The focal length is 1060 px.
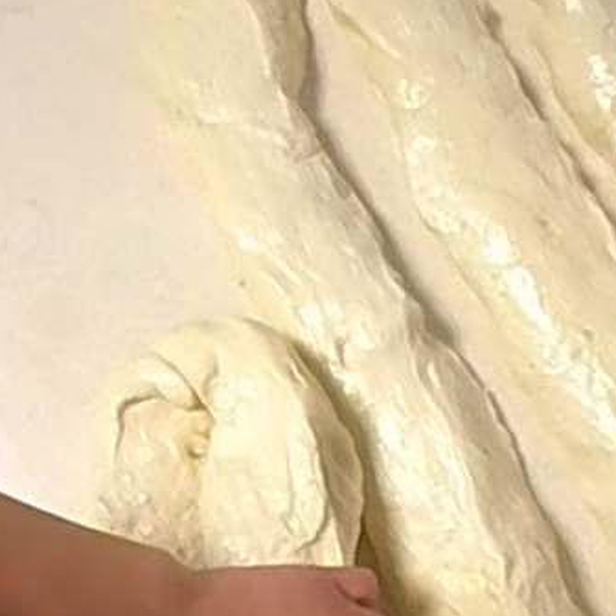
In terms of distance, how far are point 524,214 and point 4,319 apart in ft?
1.047

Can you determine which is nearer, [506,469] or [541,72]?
[506,469]

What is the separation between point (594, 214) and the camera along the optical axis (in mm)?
642

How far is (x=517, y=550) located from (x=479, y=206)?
0.210 meters

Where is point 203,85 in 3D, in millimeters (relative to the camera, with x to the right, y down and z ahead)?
(-65, -137, 676)

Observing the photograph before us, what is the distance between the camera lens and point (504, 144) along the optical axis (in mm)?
651

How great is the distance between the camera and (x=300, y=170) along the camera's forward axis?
647 mm

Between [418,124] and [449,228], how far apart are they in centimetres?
7.1

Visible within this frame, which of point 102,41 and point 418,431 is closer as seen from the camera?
point 418,431

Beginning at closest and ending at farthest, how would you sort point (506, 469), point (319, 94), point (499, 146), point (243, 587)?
point (243, 587)
point (506, 469)
point (499, 146)
point (319, 94)

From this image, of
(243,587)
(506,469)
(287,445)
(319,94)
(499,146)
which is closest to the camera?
(243,587)

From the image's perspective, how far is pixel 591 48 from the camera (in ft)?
2.224

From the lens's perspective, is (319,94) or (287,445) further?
(319,94)

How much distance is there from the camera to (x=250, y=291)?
0.633m

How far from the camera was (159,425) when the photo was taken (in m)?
0.568

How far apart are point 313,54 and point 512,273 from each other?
0.697 ft

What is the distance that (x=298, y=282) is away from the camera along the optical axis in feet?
2.024

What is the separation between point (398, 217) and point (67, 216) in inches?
8.16

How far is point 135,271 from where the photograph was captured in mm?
657

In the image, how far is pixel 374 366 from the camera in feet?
1.948

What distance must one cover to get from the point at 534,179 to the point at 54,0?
1.141 ft

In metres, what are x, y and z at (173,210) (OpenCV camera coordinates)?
(-0.082, -0.059, 0.662)

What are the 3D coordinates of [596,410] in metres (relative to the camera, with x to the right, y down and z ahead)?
(0.163, 0.058, 0.595)
